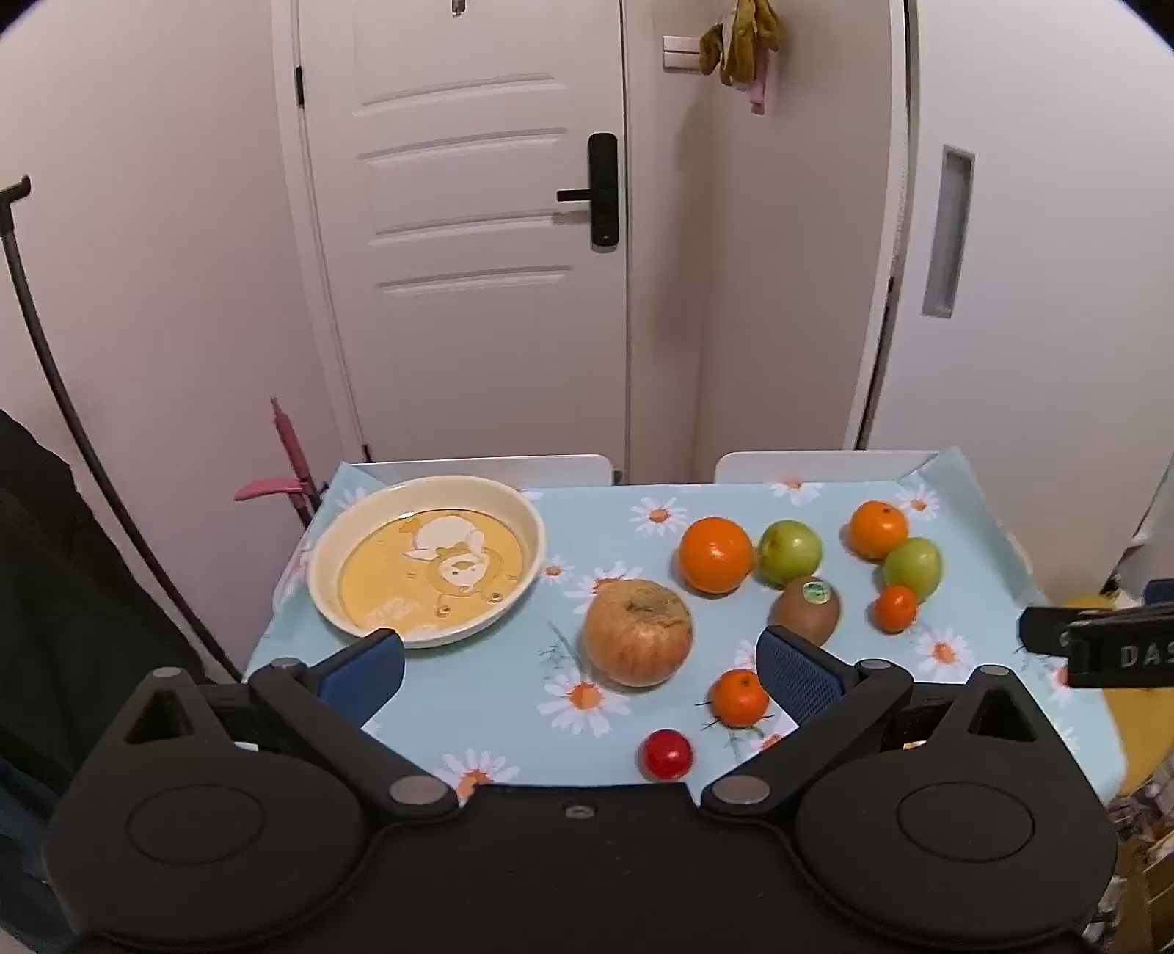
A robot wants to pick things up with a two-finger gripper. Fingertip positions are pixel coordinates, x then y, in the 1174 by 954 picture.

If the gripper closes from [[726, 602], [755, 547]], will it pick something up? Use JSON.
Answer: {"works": false, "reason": "slips"}

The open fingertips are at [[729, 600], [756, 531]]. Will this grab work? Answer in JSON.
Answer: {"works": false, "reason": "slips"}

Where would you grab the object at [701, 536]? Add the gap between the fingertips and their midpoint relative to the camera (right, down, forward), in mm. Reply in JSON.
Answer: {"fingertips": [[669, 556], [761, 567]], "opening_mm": 76, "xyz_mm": [108, 44, 432]}

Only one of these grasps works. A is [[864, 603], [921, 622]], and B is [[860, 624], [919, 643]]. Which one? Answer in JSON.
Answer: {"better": "A", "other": "slips"}

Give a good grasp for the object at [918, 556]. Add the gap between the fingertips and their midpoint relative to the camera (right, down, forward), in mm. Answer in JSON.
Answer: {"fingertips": [[876, 560], [943, 596]], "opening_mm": 69, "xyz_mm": [276, 59, 399]}

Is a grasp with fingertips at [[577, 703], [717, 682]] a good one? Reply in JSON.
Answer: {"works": false, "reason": "misses"}

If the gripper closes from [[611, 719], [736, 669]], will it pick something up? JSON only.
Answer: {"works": false, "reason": "misses"}

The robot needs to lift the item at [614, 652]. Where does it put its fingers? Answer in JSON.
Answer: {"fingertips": [[572, 634], [706, 642]]}

